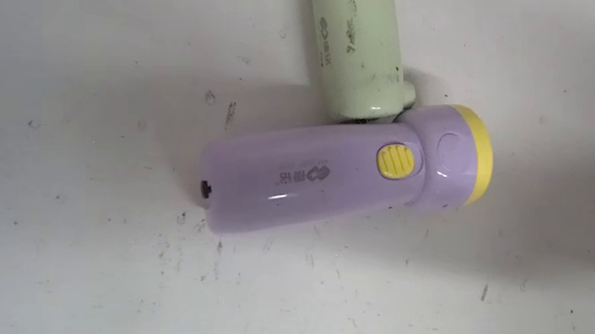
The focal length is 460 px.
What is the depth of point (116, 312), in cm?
16.9
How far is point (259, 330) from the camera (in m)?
0.19
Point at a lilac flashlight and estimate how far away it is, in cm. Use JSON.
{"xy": [292, 176], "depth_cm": 16.4}
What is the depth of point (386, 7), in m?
0.20
